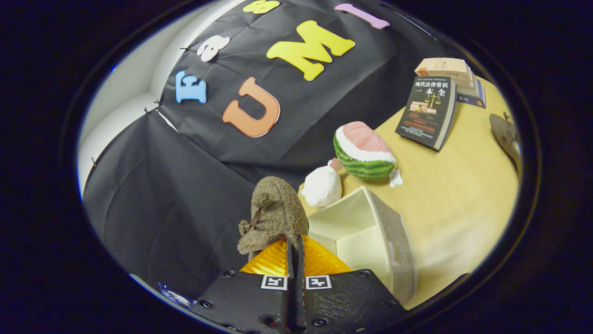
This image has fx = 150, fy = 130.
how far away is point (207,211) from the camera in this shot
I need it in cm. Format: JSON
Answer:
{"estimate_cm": 72.5}
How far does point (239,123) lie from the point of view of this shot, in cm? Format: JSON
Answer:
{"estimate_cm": 78.2}
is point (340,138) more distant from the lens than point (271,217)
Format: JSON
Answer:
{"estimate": true}
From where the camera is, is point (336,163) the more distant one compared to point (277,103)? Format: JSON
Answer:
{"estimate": false}
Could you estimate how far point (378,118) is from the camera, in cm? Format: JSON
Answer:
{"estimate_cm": 62.9}
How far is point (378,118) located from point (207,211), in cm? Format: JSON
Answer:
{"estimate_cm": 110.2}
